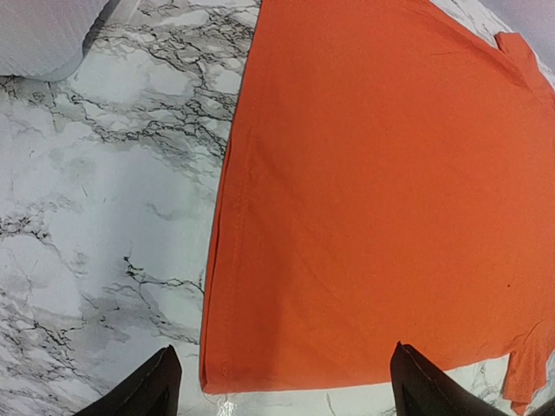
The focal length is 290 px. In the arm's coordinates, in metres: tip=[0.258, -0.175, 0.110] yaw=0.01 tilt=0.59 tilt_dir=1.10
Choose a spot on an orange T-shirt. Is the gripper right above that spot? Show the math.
Orange T-shirt: pixel (386, 207)
Where the gripper would land: (242, 305)
Gap right in the picture ≈ 0.118 m
Gap up in the picture ≈ 0.068 m
Picture right, in the arm's axes = (cos(yaw), sin(yaw)) = (cos(0.01), sin(0.01)) = (1.000, 0.010)
Picture up, in the arm's axes = (-sin(yaw), cos(yaw)) = (-0.010, 1.000)
Move = gap right * picture right + gap up * picture up = 0.118 * (1.000, 0.010) + 0.068 * (-0.010, 1.000) = (0.117, 0.069) m
New position = tip + move = (0.258, -0.175) + (0.117, 0.069) = (0.375, -0.106) m
Distance to move = sqrt(0.117^2 + 0.069^2) = 0.136 m
Lined up (within 0.02 m)? 0.136 >= 0.02, so no
